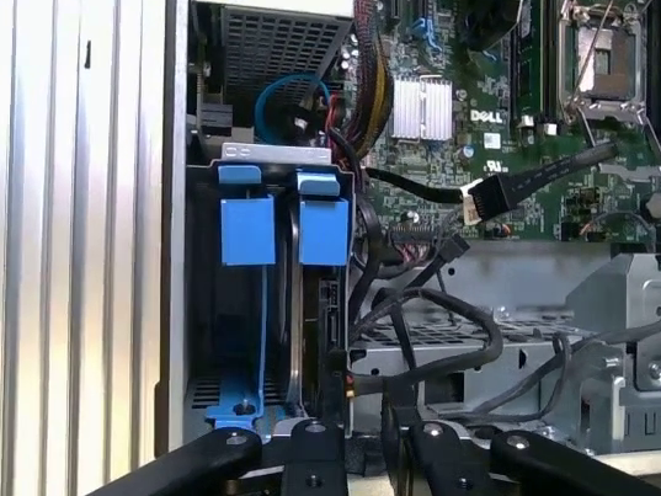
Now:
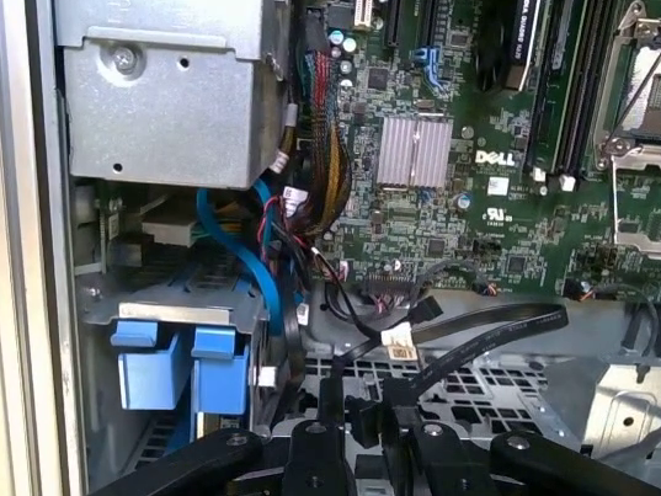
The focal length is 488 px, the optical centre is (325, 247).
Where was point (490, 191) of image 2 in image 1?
[486, 145]
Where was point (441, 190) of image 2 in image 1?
[446, 144]
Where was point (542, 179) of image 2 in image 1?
[531, 124]
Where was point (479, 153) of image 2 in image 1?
[473, 112]
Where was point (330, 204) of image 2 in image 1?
[375, 119]
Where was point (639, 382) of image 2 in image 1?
[660, 269]
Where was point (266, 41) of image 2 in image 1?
out of view
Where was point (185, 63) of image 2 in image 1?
out of view
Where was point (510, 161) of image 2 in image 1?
[498, 119]
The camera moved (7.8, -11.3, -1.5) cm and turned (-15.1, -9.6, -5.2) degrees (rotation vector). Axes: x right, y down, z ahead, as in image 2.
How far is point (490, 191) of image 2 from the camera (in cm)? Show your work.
Match in image 1: (486, 145)
Lens distortion: small
With the camera's turn undone = (486, 145) rotated by (15.1, 9.6, 5.2) degrees = (622, 7)
Disparity in y = 7 − 191 = -184 px
Pixels from centre = 7 − 247 = -240 px
Depth = (focal length × move down − pixels from centre × move ahead) ÷ disparity = (488 × (-11.3) − (-240) × (-1.5)) ÷ (-184) = (-5514.4 − 360) ÷ (-184) = -5874.4 ÷ (-184) = 31.9 cm
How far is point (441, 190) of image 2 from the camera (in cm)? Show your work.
Match in image 1: (446, 144)
Lens distortion: small
With the camera's turn undone = (446, 144) rotated by (15.1, 9.6, 5.2) degrees = (572, 4)
Disparity in y = 4 − 190 = -186 px
Pixels from centre = 4 − 247 = -243 px
Depth = (focal length × move down − pixels from centre × move ahead) ÷ disparity = (488 × (-11.3) − (-243) × (-1.5)) ÷ (-186) = (-5514.4 − 364.5) ÷ (-186) = -5878.9 ÷ (-186) = 31.6 cm
